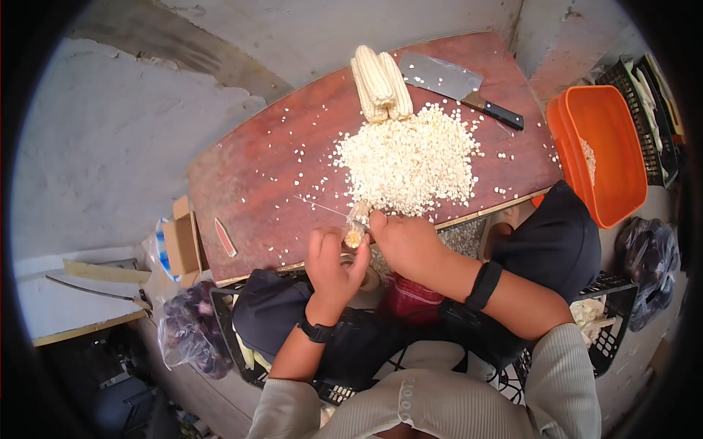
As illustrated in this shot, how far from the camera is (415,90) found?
1.276ft

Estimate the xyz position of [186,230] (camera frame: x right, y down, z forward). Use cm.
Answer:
(-71.3, 4.2, 77.4)

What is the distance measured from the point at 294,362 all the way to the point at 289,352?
20 mm

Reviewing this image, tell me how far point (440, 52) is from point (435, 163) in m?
0.271

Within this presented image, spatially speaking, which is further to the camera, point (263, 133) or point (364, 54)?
point (263, 133)

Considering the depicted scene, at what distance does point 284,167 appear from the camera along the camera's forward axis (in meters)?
0.481

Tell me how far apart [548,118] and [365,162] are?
434 millimetres

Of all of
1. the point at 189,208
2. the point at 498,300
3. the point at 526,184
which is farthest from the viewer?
the point at 189,208

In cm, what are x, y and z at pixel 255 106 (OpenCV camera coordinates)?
(-25.4, -30.3, 49.9)

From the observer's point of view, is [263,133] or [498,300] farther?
[263,133]

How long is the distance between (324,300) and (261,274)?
252mm

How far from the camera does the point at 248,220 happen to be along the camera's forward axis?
0.524 metres

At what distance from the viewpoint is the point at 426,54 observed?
370mm

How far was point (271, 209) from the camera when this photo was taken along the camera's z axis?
1.653 feet

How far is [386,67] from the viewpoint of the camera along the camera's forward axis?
35.8 centimetres

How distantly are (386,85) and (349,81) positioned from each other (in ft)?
0.472

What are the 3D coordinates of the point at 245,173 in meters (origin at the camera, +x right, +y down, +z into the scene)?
(-0.267, -0.120, 0.513)

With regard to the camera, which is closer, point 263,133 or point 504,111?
point 504,111

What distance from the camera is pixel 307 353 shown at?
0.304 m

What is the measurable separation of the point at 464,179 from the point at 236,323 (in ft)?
1.669

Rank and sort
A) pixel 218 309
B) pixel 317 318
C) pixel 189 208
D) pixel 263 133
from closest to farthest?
pixel 317 318, pixel 263 133, pixel 218 309, pixel 189 208

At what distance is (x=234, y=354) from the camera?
2.243 feet

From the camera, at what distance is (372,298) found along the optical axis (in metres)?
0.777
